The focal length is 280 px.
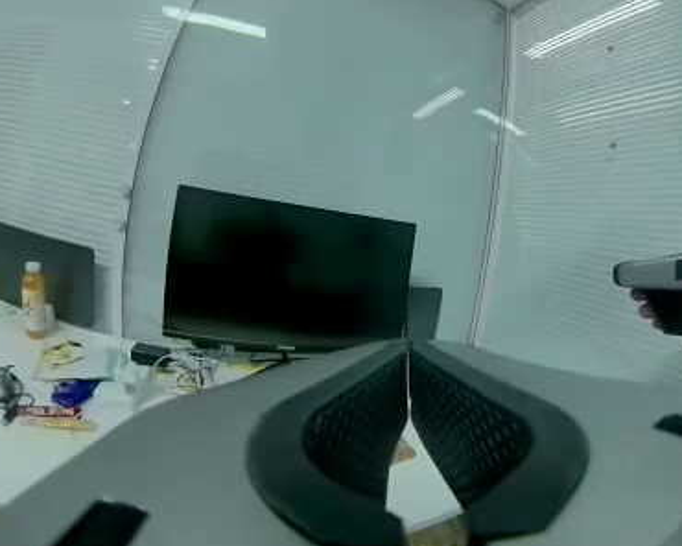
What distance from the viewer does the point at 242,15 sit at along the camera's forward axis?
2.100 ft

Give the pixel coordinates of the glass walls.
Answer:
[341,85]

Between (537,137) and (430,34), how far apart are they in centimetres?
59.3

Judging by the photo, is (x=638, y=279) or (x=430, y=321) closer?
(x=638, y=279)

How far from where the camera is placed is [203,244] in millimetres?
639

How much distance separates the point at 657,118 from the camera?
356mm

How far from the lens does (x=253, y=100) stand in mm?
720

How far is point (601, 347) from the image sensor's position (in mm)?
585

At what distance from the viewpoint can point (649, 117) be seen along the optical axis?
1.228 feet

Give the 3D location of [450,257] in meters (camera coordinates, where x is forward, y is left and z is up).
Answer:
(0.990, -0.406, 0.048)

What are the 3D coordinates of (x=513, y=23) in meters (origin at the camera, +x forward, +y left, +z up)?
(0.789, -0.763, 1.157)

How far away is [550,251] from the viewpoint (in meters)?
0.757

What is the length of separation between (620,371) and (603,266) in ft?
1.000

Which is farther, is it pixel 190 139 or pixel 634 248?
pixel 190 139

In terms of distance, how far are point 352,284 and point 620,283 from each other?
22.78 inches

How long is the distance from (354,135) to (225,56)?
470 millimetres

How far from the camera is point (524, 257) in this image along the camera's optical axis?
2.831 feet

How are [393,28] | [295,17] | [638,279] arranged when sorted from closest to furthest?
[638,279] < [295,17] < [393,28]
